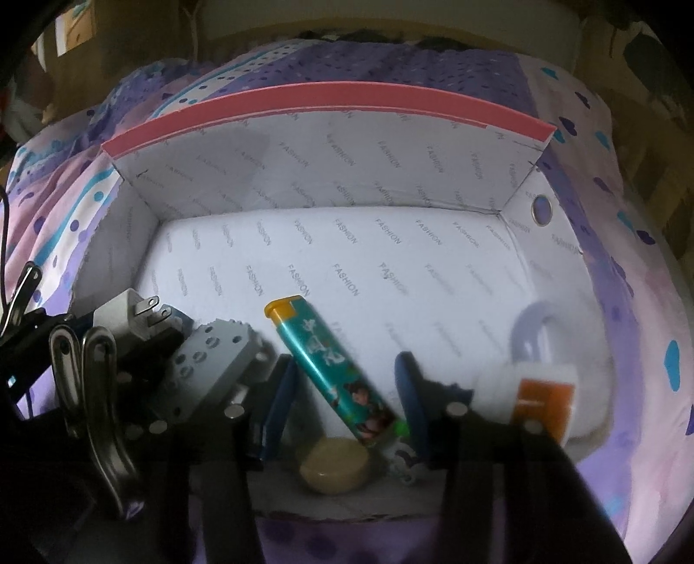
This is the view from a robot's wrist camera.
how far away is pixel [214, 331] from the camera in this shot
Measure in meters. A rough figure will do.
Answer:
Maybe 0.11 m.
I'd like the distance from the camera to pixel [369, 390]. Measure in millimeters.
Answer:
It's about 108 mm away.
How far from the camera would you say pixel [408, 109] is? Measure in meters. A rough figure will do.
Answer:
0.11 m.
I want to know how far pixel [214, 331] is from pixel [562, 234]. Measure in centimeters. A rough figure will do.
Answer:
It's about 19 cm.
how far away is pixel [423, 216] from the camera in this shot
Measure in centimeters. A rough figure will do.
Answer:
16 cm, roughly.
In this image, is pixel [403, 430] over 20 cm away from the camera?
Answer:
Nope.
